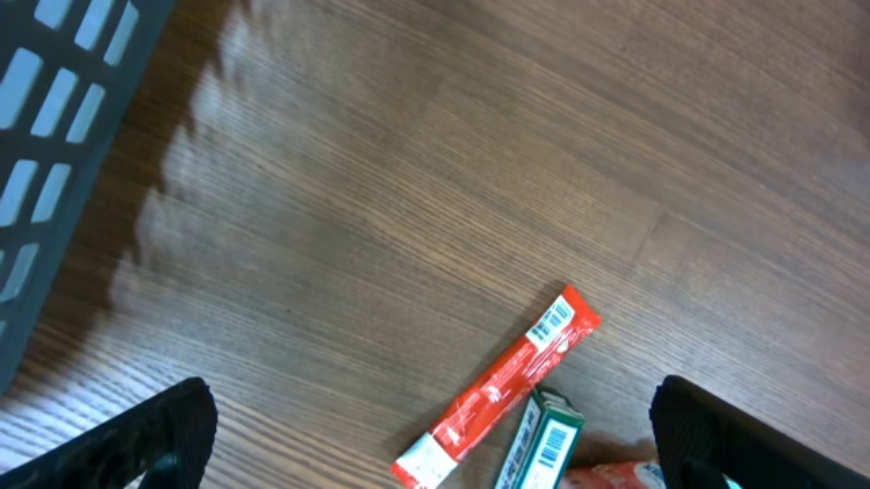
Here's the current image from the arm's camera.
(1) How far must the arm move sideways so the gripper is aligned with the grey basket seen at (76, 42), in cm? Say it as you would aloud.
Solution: left by thirteen centimetres
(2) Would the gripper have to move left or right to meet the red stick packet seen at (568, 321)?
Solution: right
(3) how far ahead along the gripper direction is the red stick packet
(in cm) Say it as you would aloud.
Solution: fifteen centimetres
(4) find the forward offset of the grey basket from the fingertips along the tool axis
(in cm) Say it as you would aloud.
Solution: ten centimetres
